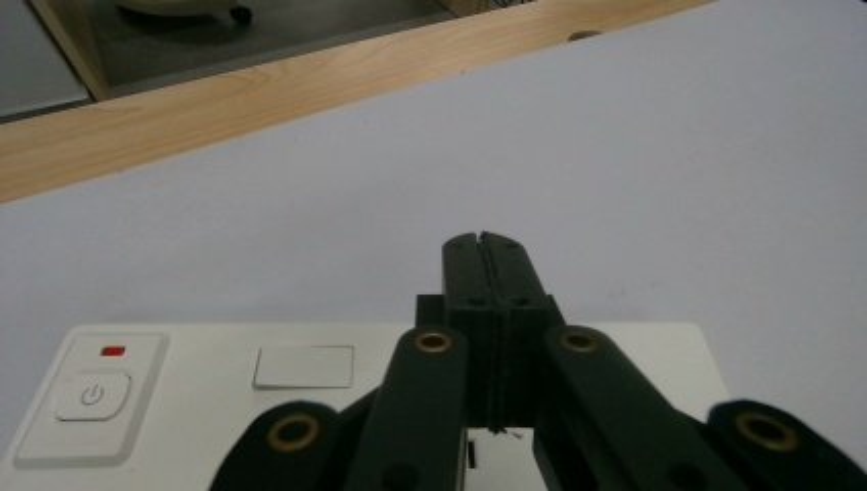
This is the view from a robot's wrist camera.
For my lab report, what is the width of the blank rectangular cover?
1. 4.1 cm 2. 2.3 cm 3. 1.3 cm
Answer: 3. 1.3 cm
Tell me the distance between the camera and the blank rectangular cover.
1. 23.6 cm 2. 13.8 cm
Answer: 2. 13.8 cm
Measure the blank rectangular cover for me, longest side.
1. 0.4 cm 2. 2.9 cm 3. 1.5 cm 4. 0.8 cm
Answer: 2. 2.9 cm
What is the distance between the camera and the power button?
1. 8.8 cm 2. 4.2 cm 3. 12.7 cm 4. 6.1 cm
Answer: 3. 12.7 cm
